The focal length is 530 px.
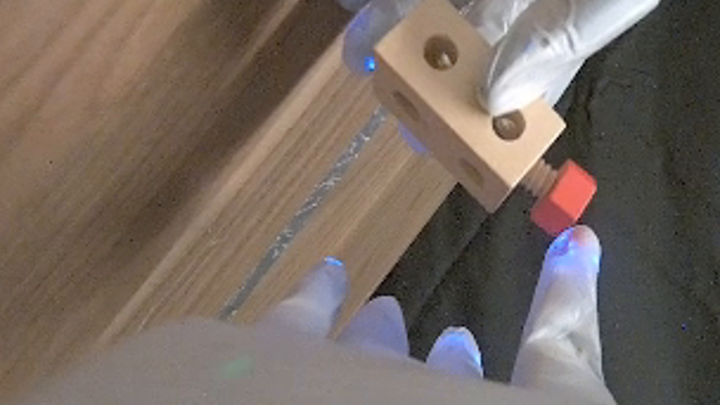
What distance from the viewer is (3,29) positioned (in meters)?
0.180

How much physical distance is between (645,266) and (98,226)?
1.719 feet

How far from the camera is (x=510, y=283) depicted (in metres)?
0.572

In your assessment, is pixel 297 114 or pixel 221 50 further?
pixel 297 114

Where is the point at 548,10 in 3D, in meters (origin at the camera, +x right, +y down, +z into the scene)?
(0.058, -0.054, 0.159)

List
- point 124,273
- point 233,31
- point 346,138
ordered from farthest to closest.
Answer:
point 346,138 > point 124,273 > point 233,31

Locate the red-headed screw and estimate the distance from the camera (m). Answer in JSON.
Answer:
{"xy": [560, 195], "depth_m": 0.151}

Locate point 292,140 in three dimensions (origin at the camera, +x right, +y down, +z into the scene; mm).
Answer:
(-33, -30, 314)

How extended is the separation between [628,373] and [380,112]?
0.391m

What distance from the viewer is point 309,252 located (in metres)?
0.416

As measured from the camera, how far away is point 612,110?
60.1 centimetres

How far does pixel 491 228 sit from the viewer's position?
1.946ft

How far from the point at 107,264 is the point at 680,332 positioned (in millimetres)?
540

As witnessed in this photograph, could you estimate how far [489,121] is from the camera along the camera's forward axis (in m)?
0.169

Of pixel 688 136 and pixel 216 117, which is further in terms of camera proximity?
pixel 688 136

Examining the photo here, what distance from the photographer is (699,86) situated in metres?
0.585

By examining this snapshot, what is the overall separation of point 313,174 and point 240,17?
0.416ft

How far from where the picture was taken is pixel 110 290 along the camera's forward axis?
0.899 ft
